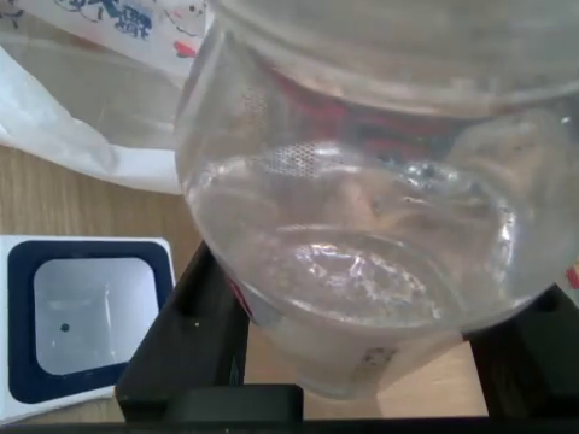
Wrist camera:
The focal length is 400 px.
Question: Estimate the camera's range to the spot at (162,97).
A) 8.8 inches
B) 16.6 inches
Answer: B

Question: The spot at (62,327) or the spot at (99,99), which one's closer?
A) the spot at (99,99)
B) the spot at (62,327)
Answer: B

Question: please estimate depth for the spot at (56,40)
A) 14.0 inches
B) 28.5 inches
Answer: A

